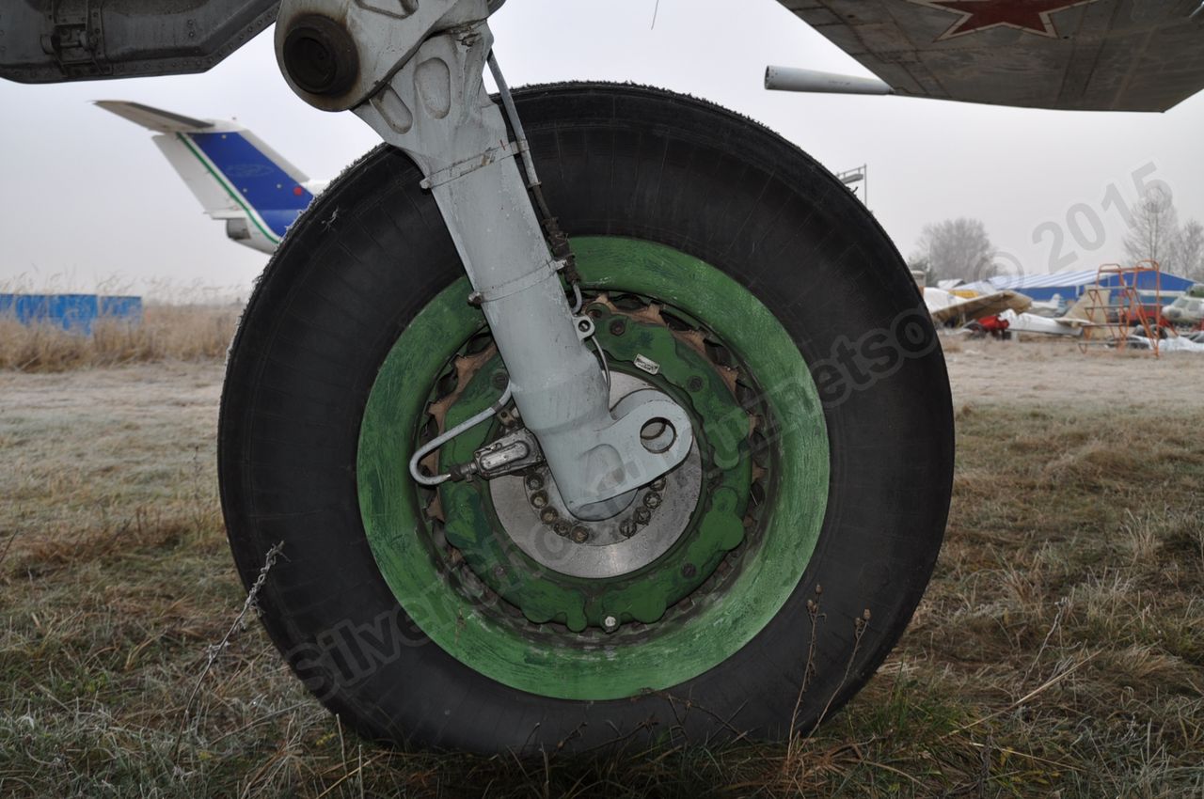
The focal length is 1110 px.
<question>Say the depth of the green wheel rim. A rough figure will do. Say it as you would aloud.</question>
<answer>one hundred forty-four centimetres</answer>
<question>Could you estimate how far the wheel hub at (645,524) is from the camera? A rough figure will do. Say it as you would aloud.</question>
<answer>one hundred forty-six centimetres</answer>
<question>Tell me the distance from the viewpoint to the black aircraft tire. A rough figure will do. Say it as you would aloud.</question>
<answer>one hundred forty-two centimetres</answer>
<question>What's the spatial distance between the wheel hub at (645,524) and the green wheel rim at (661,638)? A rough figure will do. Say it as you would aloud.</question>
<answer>fifteen centimetres</answer>
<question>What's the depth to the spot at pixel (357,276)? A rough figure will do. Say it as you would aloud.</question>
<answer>one hundred forty-one centimetres</answer>
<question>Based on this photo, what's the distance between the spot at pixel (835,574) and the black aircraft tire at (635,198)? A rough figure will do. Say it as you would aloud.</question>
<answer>fifty-five centimetres</answer>
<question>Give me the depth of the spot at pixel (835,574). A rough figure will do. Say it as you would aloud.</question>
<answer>one hundred forty-three centimetres</answer>
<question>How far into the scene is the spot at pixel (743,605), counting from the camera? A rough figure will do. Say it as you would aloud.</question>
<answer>one hundred forty-three centimetres</answer>
